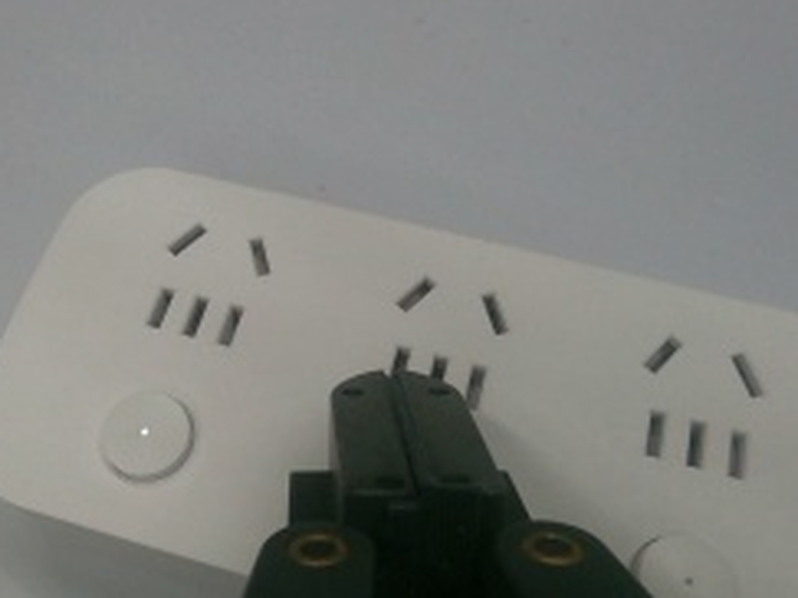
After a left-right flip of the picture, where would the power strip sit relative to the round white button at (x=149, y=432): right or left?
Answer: Left
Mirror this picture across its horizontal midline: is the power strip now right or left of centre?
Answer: Right
